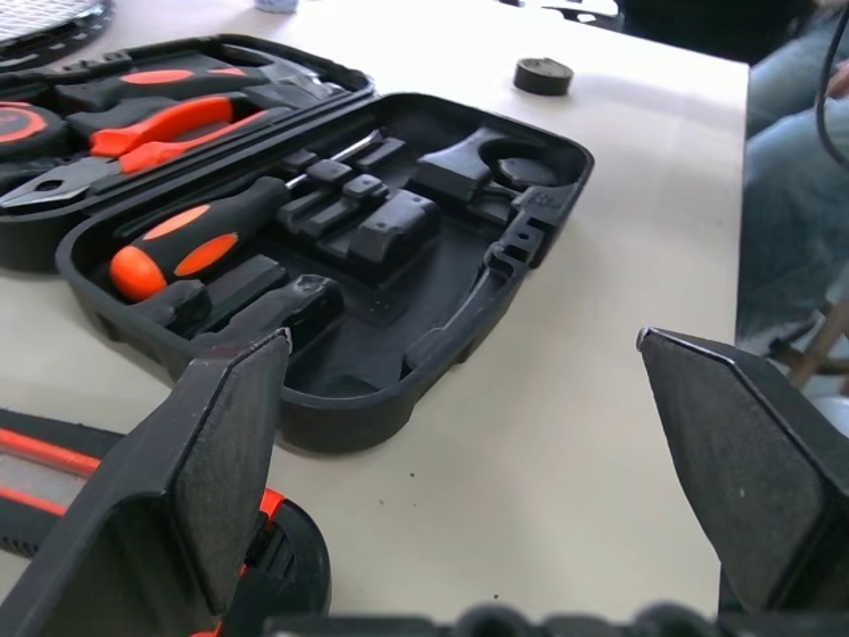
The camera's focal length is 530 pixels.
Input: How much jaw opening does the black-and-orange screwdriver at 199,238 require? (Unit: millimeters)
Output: around 23mm
